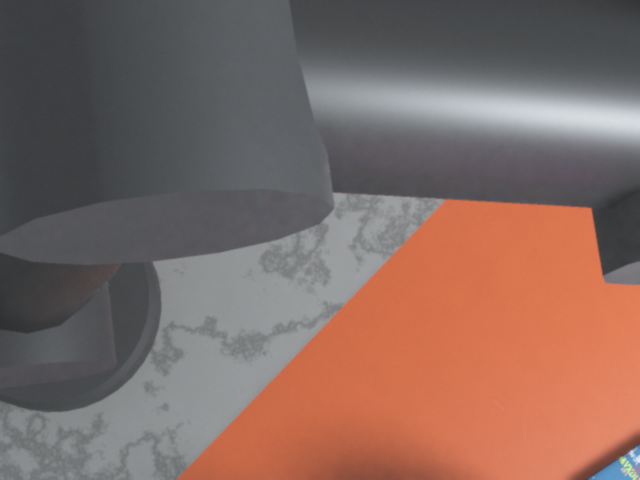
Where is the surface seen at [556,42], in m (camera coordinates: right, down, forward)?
(0.076, -0.063, 0.459)

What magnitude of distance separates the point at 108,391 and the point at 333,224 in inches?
7.00

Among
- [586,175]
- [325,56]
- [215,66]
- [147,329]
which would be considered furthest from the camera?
[147,329]

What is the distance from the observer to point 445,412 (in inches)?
35.52

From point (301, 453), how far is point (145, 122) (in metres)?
0.533

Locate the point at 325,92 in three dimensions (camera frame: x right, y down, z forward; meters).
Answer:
(0.002, -0.044, 0.430)

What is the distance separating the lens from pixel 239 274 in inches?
36.20

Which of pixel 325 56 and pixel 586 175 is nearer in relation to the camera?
pixel 325 56

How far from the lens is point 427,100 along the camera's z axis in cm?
44.2

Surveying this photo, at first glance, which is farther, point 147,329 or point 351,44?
point 147,329

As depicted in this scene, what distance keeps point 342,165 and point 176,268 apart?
0.486 metres

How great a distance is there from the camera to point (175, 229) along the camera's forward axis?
0.439 meters

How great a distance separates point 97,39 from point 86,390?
50.3 centimetres

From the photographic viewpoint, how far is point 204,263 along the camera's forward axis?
0.921 meters

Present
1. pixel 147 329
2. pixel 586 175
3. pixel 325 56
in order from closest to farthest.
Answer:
pixel 325 56 < pixel 586 175 < pixel 147 329

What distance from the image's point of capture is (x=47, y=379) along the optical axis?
814mm

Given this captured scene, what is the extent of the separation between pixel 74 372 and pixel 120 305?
92 millimetres

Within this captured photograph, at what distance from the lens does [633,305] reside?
91.3 centimetres

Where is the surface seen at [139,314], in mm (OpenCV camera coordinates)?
(-111, 46, 880)

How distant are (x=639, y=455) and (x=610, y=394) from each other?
43 millimetres

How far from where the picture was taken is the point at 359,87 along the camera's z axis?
43.4 cm

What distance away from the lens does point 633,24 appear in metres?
0.474
